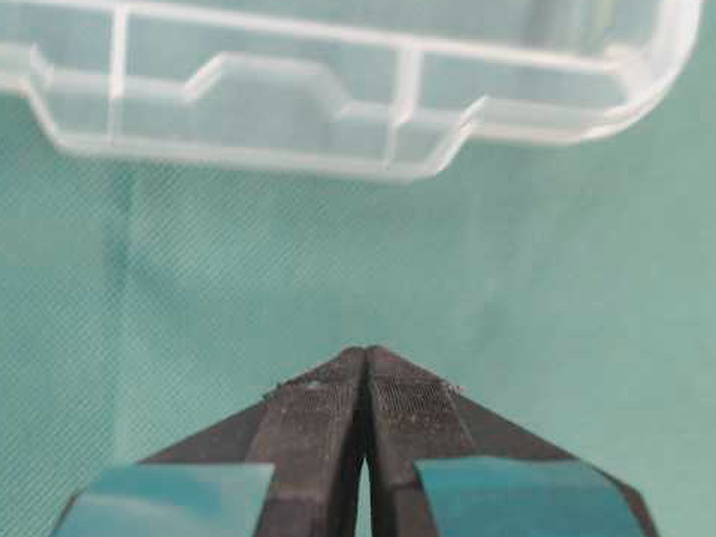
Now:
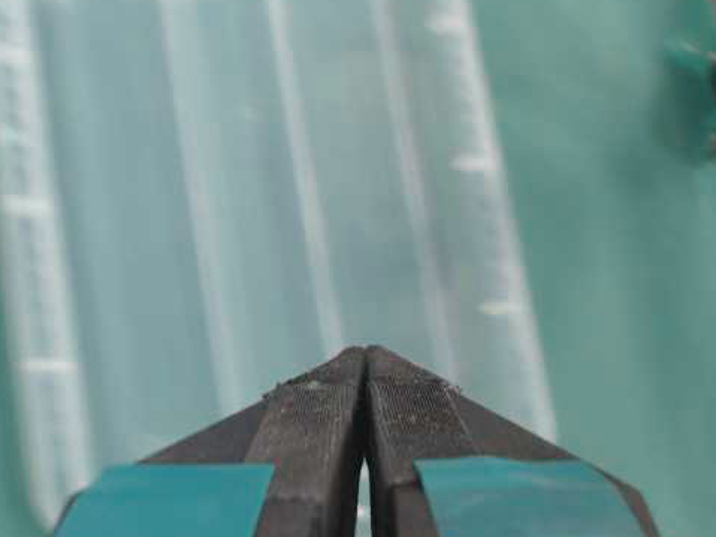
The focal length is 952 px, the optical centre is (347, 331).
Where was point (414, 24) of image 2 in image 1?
out of view
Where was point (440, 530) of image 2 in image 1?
on the gripper
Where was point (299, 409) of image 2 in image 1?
on the gripper
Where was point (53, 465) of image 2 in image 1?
out of view
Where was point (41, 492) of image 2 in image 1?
out of view
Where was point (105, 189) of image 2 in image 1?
out of view
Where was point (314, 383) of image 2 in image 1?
on the gripper
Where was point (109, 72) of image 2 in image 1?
out of view
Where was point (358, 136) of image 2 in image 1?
out of view
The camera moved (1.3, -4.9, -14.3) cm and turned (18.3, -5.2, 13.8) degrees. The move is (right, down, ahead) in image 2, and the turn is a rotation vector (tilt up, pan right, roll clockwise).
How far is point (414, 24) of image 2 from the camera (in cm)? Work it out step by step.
Match in image 1: out of view, so can't triangulate
Depth by eye: about 40.8 cm
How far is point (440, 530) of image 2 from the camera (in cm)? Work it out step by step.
Match in image 1: it moves with the camera, so can't triangulate
Depth by eye: about 7.9 cm
